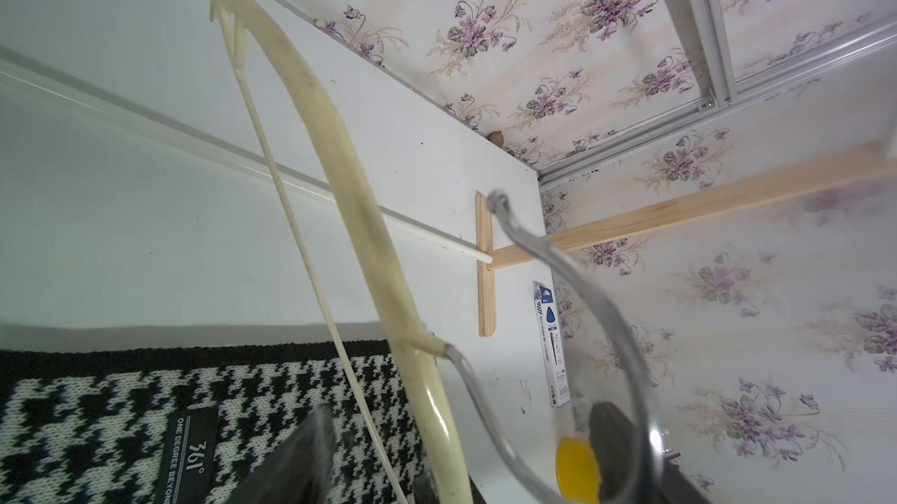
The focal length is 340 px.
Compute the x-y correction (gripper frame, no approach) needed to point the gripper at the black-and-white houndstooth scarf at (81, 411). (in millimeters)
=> left: 227 millimeters, down: 92 millimeters
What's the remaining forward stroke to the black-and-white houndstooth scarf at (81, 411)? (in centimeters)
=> approximately 7.0 centimeters
